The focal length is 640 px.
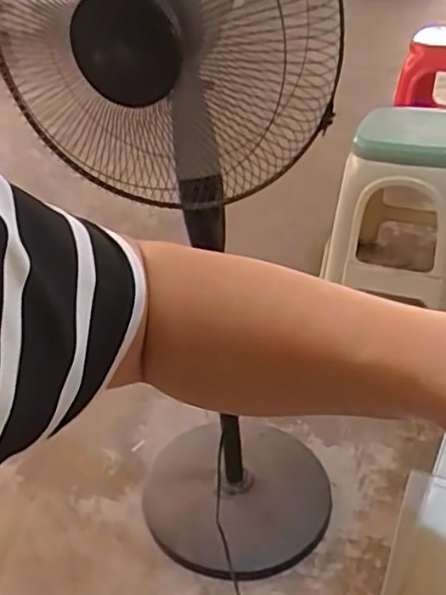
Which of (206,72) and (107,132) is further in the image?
(206,72)

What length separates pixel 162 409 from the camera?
57.24 inches

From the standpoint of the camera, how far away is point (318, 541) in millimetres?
1172

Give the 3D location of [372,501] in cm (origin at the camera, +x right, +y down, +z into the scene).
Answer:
(27.9, 38.3, 124.6)

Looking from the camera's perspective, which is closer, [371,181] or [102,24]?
[102,24]

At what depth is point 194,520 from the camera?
1.174 meters

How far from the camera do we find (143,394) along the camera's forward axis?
1.499 m

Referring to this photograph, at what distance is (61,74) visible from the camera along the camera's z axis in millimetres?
718

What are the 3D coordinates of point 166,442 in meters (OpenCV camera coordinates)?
(-0.121, 0.304, 1.358)

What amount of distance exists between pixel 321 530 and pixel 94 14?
3.089ft

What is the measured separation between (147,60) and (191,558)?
0.850 meters

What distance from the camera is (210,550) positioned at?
3.705 ft

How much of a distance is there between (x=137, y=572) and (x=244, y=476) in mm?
257

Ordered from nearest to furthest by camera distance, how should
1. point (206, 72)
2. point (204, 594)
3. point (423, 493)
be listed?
point (423, 493) < point (206, 72) < point (204, 594)

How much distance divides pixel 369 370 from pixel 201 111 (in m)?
0.639

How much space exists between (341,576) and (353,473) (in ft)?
0.753

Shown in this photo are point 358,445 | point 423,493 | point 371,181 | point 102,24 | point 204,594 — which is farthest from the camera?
point 371,181

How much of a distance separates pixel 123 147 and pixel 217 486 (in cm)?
73.4

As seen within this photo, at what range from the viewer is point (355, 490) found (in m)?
1.270

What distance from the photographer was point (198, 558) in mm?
1132

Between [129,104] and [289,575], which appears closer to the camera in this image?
[129,104]

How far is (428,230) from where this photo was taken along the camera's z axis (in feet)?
5.952

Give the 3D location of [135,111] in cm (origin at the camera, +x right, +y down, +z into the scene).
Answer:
(-9.5, -20.0, 68.5)
